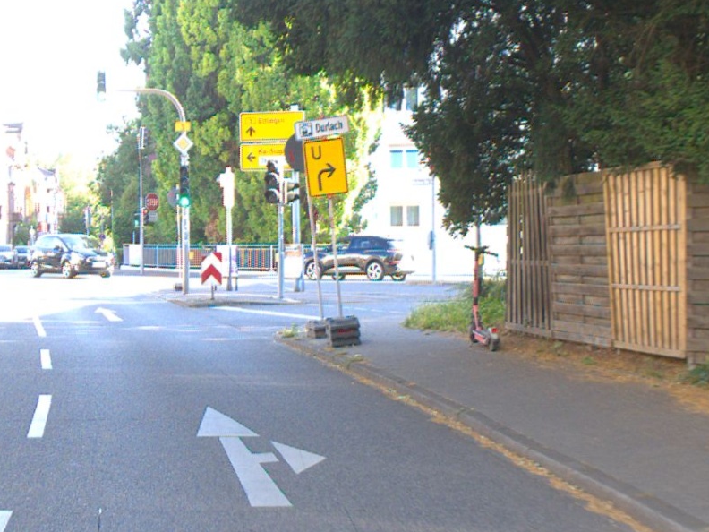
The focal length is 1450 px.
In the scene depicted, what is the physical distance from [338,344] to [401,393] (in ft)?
16.5

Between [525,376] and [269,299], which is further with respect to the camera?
[269,299]

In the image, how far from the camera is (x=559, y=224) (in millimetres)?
17149

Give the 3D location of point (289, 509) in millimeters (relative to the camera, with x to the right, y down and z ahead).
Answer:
(-350, 1246, 7806)

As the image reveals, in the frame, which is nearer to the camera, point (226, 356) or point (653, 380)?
point (653, 380)

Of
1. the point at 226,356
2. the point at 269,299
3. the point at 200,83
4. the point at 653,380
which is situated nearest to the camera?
the point at 653,380

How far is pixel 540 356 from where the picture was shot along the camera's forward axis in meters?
15.1

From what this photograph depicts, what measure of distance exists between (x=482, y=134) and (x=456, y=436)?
30.3ft

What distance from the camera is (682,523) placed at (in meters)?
7.68

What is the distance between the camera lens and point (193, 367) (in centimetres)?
1525

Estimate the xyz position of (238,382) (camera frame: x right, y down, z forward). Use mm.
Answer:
(-1124, 1073, 13940)

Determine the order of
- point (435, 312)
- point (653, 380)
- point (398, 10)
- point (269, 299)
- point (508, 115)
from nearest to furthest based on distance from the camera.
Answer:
1. point (653, 380)
2. point (398, 10)
3. point (508, 115)
4. point (435, 312)
5. point (269, 299)

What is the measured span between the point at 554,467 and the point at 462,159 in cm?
983

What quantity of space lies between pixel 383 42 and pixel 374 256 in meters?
37.6

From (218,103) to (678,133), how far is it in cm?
5350

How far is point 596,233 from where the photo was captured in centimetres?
1597

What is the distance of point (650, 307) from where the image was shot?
577 inches

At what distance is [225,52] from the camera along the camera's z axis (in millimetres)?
65493

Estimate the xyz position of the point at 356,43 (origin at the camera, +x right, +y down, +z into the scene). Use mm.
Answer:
(22, -2344, 16033)

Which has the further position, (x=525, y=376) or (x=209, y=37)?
(x=209, y=37)

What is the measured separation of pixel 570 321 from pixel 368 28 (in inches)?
157

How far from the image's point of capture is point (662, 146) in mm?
14244

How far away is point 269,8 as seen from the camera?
18.8 metres
